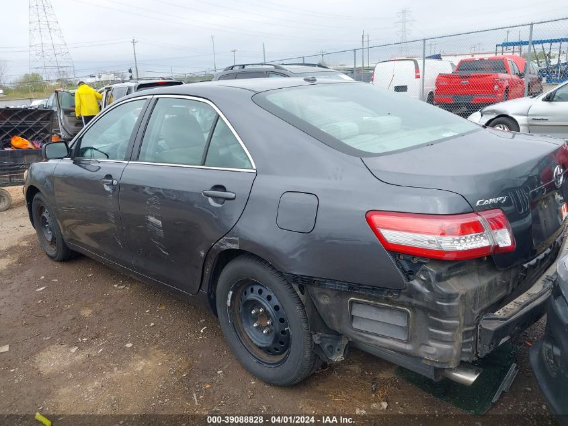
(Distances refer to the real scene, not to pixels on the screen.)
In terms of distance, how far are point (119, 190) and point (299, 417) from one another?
2.00m

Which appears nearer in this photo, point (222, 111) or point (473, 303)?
point (473, 303)

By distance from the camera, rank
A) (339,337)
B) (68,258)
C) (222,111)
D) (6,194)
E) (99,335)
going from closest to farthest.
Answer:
1. (339,337)
2. (222,111)
3. (99,335)
4. (68,258)
5. (6,194)

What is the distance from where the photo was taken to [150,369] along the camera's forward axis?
3014 mm

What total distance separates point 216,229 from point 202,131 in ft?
2.36

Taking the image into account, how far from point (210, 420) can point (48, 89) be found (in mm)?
51071

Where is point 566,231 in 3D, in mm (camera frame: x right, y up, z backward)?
(1652, -110, -2689)

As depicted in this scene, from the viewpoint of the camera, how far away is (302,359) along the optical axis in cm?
243

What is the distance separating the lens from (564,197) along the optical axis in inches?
105

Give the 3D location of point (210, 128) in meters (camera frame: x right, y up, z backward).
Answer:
(-0.46, 0.53, -2.88)

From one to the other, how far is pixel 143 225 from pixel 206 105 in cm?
94

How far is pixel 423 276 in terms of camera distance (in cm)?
191

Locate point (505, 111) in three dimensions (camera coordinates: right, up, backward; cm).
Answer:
(442, 202, -916)

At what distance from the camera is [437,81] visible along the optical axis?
1327cm

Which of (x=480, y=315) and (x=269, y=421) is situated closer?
(x=480, y=315)

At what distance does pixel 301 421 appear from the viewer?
8.07 ft

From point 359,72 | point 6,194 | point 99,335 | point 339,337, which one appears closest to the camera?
point 339,337

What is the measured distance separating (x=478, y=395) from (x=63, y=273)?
13.0ft

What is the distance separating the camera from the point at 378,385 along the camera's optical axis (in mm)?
2693

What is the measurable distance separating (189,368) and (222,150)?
1.42 metres

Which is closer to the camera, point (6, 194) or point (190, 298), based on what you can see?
point (190, 298)

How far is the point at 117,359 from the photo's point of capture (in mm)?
3154

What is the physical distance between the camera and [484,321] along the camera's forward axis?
1986 millimetres
